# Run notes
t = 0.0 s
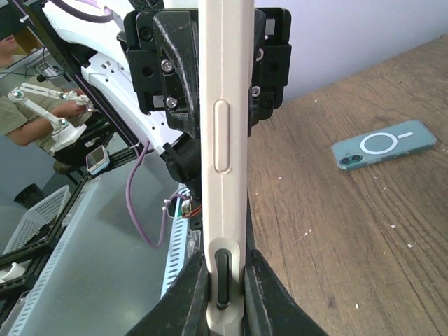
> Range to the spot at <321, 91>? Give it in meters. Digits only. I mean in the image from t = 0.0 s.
0.691
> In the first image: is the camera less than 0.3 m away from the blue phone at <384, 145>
No
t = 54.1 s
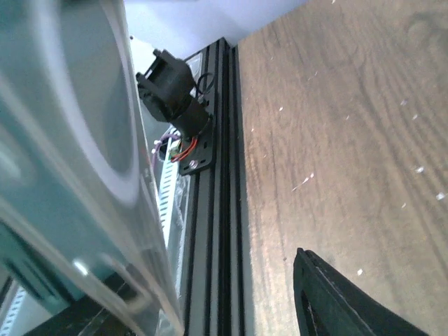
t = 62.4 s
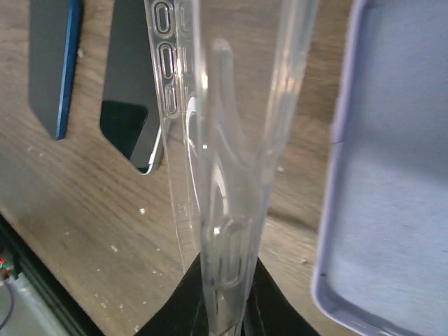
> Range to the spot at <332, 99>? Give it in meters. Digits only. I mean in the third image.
0.122
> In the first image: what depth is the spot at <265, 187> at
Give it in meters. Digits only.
0.530
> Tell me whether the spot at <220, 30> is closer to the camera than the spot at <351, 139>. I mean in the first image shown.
Yes
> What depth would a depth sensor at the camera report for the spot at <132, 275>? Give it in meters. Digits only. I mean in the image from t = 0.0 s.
0.519
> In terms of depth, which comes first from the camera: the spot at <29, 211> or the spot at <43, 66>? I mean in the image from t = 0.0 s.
spot at <43, 66>
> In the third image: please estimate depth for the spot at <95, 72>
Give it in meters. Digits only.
0.225
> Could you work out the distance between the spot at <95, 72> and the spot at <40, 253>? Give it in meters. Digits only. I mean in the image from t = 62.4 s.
0.346
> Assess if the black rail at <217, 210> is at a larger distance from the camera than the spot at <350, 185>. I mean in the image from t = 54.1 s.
Yes
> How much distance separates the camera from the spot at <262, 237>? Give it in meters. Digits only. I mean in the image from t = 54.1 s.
0.330
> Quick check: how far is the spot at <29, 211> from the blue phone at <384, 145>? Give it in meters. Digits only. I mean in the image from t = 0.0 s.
1.497
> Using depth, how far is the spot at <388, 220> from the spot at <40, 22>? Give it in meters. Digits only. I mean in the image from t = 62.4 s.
0.306
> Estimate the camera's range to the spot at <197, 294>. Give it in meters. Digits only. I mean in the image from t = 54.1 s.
0.336
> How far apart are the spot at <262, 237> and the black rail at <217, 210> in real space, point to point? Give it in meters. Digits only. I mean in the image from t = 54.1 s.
0.084
